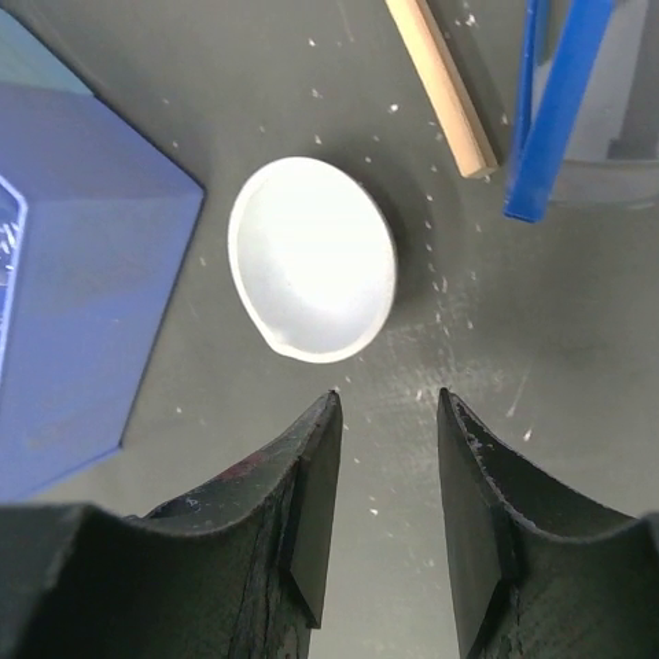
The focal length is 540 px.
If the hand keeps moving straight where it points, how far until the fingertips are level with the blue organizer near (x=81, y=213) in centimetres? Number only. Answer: 5.8
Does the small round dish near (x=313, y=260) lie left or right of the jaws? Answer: left
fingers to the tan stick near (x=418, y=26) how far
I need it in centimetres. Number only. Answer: 10.5
